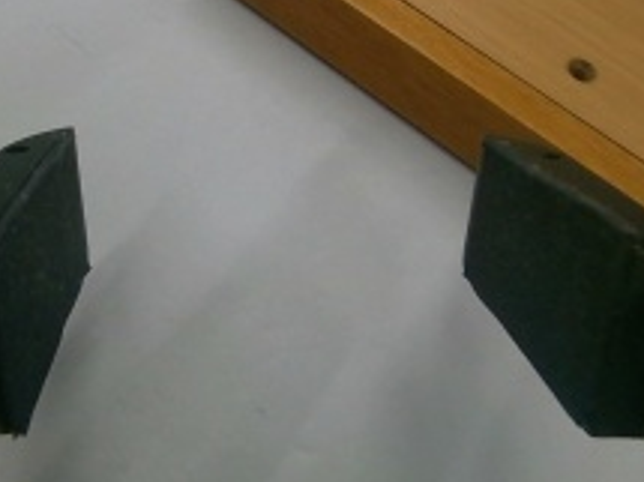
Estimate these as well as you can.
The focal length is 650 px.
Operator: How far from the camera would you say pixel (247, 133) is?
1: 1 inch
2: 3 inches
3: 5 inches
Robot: 3
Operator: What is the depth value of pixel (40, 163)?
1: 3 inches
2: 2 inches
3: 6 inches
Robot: 1
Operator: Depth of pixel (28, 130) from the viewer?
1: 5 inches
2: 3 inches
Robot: 1
